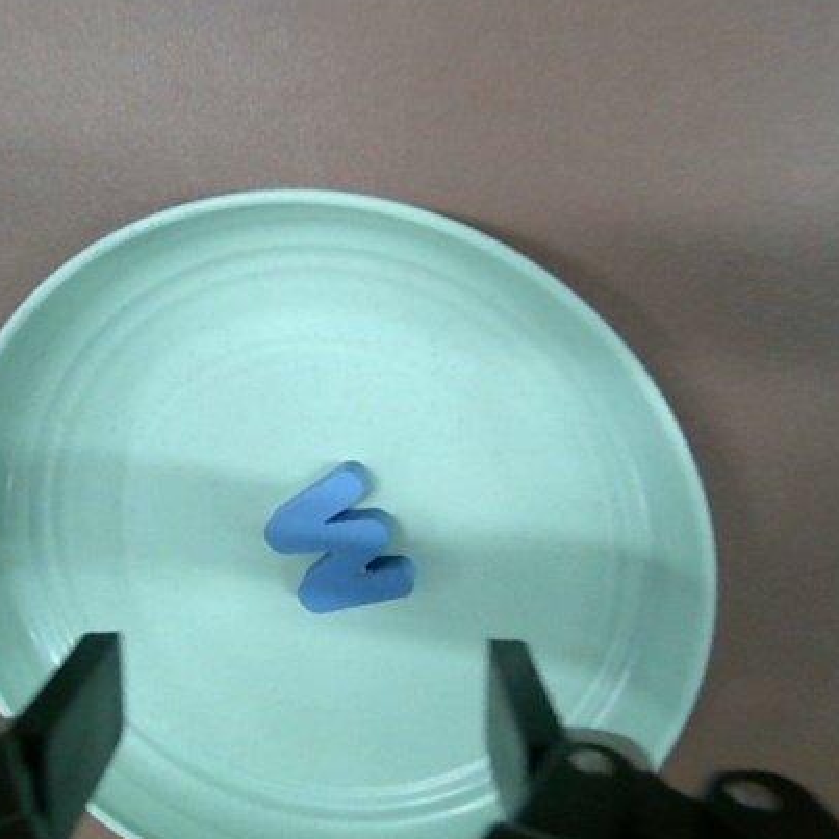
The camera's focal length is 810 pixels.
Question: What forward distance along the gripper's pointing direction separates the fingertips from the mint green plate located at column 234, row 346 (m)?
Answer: About 0.06 m

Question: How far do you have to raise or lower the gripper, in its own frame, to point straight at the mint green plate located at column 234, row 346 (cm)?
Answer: Up by 7 cm

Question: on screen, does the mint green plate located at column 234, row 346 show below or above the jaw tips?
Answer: Above

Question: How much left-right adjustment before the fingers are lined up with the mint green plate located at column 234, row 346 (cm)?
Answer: Left by 2 cm

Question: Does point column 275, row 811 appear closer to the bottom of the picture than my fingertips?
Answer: Yes

